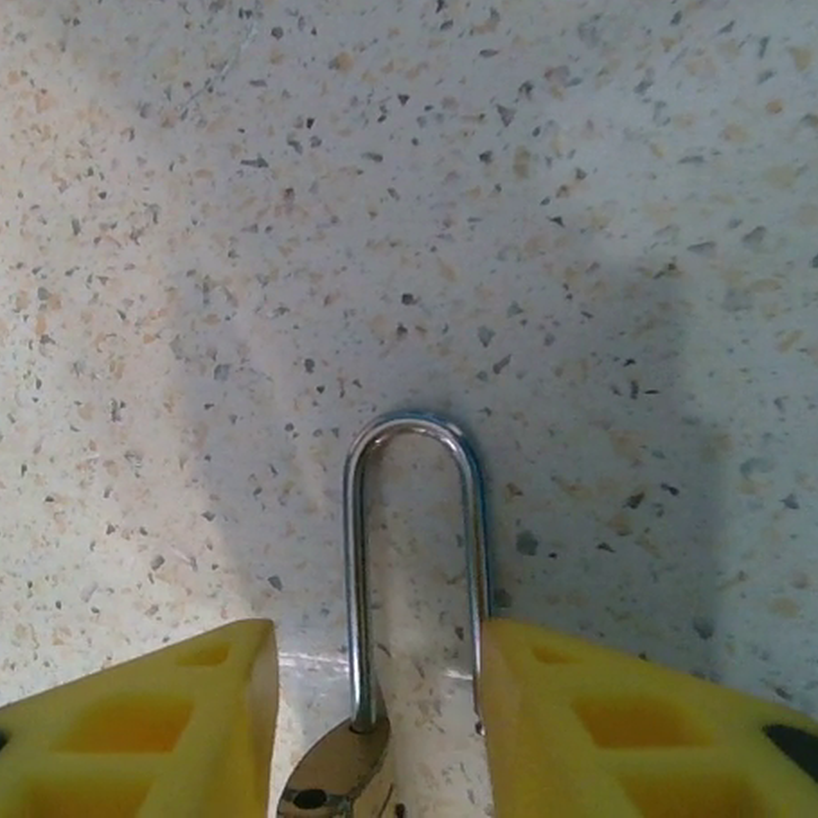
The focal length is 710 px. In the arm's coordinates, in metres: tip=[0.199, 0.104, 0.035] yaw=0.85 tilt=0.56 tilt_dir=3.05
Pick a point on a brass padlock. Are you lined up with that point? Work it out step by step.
Brass padlock: pixel (347, 777)
Spot straight below the gripper: (432, 597)
Gap right in the picture ≈ -0.008 m
Gap up in the picture ≈ -0.024 m
Picture right, in the arm's axes = (cos(yaw), sin(yaw)) = (cos(0.85), sin(0.85)) = (0.660, 0.751)
Picture up, in the arm's axes = (-sin(yaw), cos(yaw)) = (-0.751, 0.660)
Move = gap right × picture right + gap up × picture up = -0.008 × (0.660, 0.751) + (-0.024) × (-0.751, 0.660) = (0.013, -0.022) m
Target = tip + move = (0.199, 0.104) + (0.013, -0.022) = (0.212, 0.082) m
Distance to move = √(0.013² + (-0.022)²) = 0.026 m
Lined up (within 0.02 m)? 0.026 ≥ 0.02, so no
